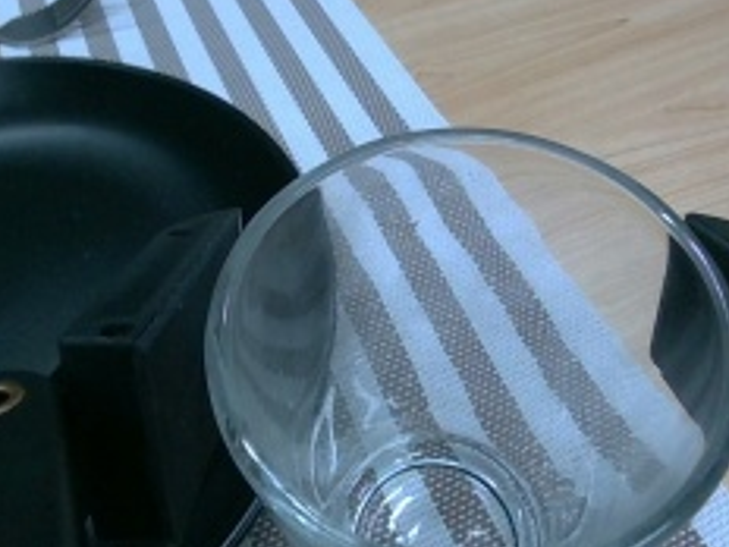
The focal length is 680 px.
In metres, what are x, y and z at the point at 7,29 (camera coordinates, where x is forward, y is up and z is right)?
(0.292, 0.105, -0.153)

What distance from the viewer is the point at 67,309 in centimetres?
20.8

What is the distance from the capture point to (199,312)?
0.085 m

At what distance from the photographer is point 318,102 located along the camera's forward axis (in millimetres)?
266

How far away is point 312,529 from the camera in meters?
0.065

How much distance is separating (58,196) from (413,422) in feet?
0.486

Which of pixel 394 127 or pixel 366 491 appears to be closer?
pixel 366 491

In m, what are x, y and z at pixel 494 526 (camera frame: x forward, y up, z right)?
(0.155, -0.057, 0.029)

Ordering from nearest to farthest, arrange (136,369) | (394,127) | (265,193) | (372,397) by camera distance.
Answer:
(136,369) < (372,397) < (265,193) < (394,127)

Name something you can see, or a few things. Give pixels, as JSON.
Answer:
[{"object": "glass", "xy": [469, 381]}]

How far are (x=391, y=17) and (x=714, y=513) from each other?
0.753 feet

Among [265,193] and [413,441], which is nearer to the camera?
[413,441]

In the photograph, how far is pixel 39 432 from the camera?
65 mm

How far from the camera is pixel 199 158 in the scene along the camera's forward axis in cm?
22.8

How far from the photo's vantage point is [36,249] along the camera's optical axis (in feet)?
0.722

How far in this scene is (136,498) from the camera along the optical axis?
0.077m

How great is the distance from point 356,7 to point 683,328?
25.4 centimetres

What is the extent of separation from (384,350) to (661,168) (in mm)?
162
